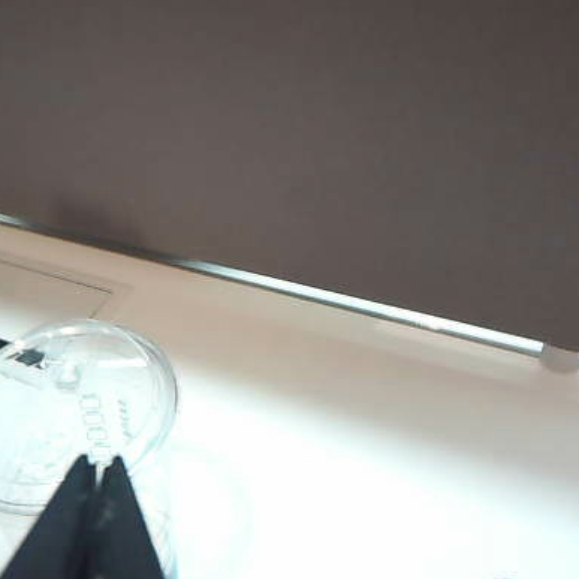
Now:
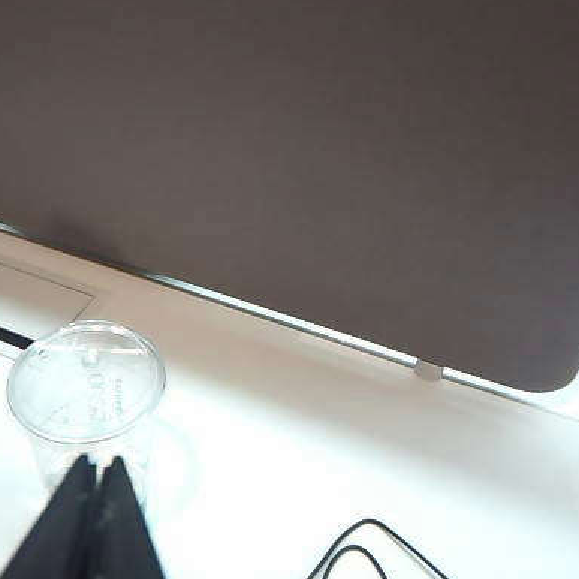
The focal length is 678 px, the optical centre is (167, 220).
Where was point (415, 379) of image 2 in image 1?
[541, 372]
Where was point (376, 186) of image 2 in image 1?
[472, 103]
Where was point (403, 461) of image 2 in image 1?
[540, 491]
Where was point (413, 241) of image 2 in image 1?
[532, 179]
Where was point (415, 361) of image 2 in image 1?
[539, 347]
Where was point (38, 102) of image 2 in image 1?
[17, 53]
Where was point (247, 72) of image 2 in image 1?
out of view
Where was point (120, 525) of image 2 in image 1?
on the gripper
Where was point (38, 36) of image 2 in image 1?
out of view
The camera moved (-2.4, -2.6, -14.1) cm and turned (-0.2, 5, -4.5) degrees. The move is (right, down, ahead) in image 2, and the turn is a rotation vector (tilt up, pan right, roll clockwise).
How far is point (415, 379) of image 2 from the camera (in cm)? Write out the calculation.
Same point in image 1: (541, 372)
Lens distortion: small
Corrected for the turn = (541, 372) rotated by (0.2, -5, 4.5) degrees = (455, 389)
Shift in x = 455 - 415 = 40 px
Pixels from centre = 455 - 167 = 288 px
Depth = (focal length × move right - pixels from centre × move ahead) / shift = (678 × (-2.4) - 288 × (-14.1)) / 40 = (-1627.2 - (-4060.8)) / 40 = 2433.6 / 40 = 60.8 cm
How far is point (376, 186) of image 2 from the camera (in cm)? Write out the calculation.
Same point in image 1: (472, 103)
Lens distortion: small
Corrected for the turn = (472, 103) rotated by (0.2, -5, 4.5) degrees = (411, 126)
Shift in y = 126 - 186 = -60 px
Pixels from centre = 126 - 220 = -94 px
Depth = (focal length × move down - pixels from centre × move ahead) / shift = (678 × (-2.6) - (-94) × (-14.1)) / (-60) = (-1762.8 - 1325.4) / (-60) = -3088.2 / (-60) = 51.5 cm
